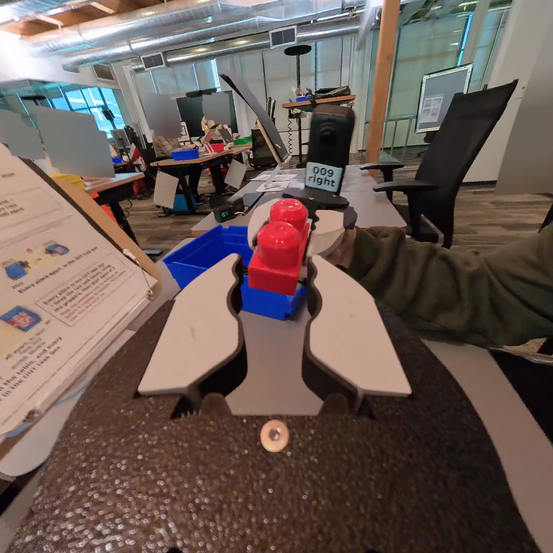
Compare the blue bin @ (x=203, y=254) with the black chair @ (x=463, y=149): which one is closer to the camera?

The blue bin

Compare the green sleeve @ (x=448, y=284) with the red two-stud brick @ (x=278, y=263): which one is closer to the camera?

The red two-stud brick

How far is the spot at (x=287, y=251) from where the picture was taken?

Approximately 13.4 centimetres

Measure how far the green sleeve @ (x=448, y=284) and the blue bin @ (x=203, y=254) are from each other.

Approximately 51.6 centimetres

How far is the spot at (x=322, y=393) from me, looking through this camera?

Approximately 7.5 centimetres

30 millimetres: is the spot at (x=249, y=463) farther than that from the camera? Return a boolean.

True

